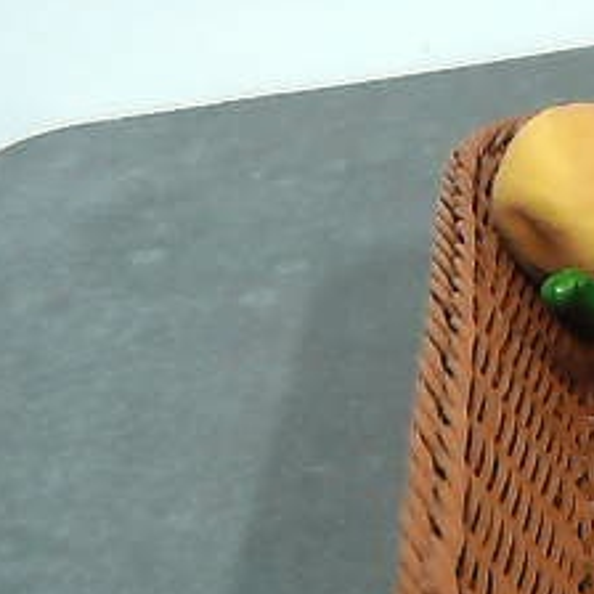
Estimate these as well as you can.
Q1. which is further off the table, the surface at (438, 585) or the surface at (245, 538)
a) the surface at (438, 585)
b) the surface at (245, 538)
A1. a) the surface at (438, 585)

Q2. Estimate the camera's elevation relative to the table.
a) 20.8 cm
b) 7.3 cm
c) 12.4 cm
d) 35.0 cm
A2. a) 20.8 cm

